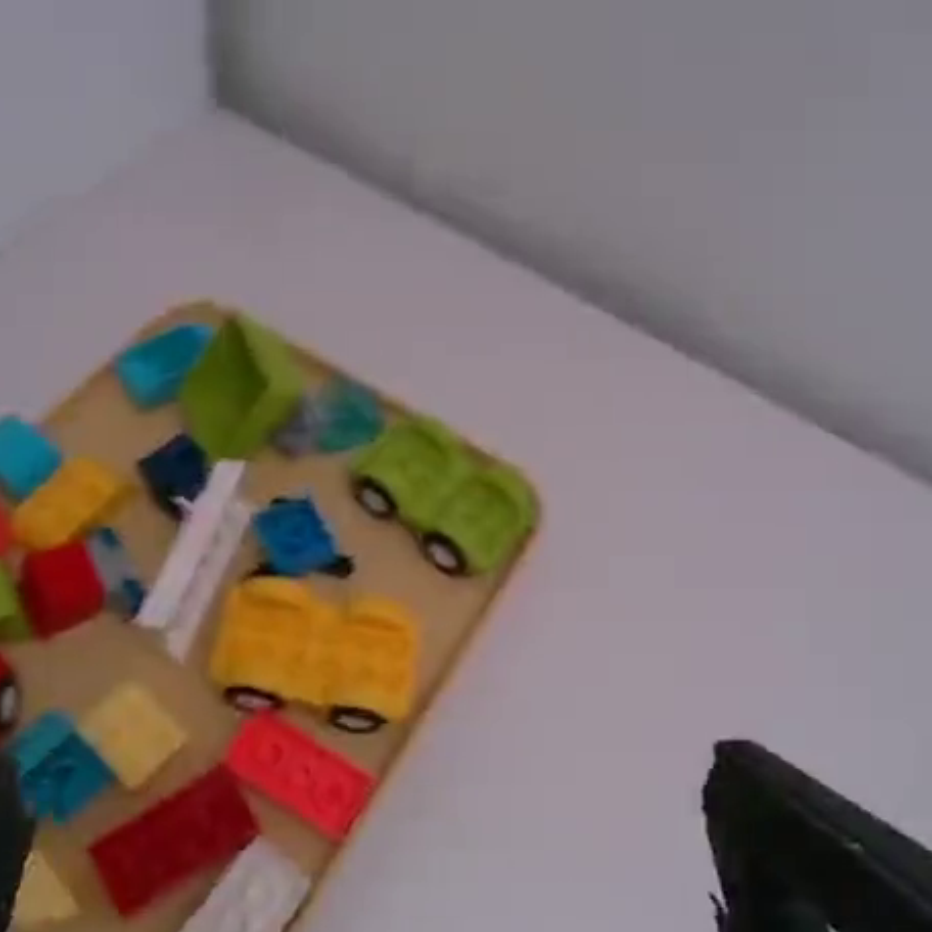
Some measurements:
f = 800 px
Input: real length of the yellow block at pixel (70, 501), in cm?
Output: 5.9
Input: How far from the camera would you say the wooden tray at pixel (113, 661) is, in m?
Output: 0.390
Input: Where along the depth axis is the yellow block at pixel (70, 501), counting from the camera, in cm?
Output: 41.2
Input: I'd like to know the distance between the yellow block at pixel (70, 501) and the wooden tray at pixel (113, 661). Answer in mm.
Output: 86
